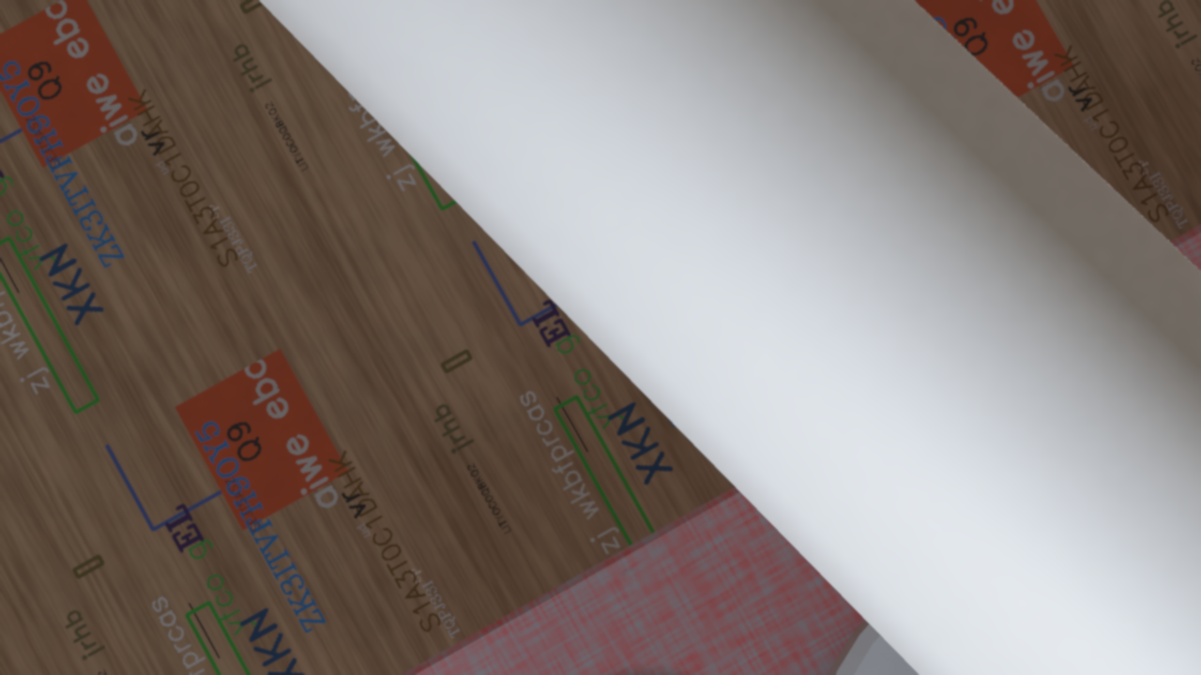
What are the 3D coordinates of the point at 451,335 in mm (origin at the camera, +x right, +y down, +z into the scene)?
(-83, -1, 1724)

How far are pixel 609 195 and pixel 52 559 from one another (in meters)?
1.276

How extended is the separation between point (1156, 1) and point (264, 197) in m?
0.512

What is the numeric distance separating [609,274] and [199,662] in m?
1.254

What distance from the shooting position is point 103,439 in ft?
5.638

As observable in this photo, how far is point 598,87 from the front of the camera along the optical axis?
48.0 centimetres

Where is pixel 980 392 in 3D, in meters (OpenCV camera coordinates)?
(0.056, 0.008, 0.460)

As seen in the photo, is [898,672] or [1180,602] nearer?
[1180,602]

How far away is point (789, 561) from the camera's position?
871mm

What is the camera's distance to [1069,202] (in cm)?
47.5

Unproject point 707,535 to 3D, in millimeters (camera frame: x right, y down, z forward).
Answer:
(30, 56, 872)

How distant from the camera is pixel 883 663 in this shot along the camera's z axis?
83.4 centimetres

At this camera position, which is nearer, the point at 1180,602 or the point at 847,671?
the point at 1180,602

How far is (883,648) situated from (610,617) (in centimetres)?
8.2

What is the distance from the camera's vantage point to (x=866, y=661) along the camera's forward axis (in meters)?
0.834

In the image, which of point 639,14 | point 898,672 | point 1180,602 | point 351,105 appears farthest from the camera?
point 351,105

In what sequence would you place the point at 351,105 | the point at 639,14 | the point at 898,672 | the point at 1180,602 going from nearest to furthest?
the point at 1180,602 → the point at 639,14 → the point at 898,672 → the point at 351,105

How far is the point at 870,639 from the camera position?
835 mm

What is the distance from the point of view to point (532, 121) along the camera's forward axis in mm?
486

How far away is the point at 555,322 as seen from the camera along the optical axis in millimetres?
1725

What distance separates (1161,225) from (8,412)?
0.649 m

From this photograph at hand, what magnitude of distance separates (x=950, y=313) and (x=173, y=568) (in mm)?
1288
